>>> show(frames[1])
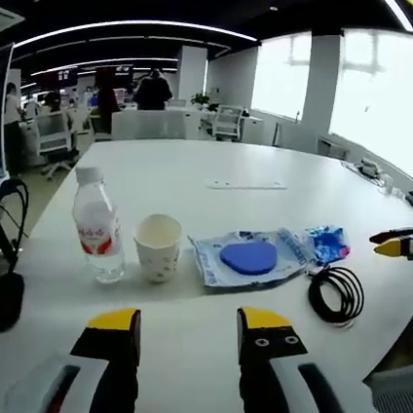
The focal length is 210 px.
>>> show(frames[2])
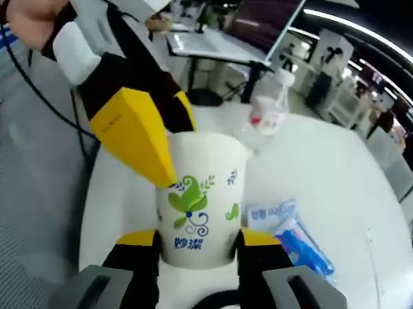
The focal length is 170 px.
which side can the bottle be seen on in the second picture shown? right
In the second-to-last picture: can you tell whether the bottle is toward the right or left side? left
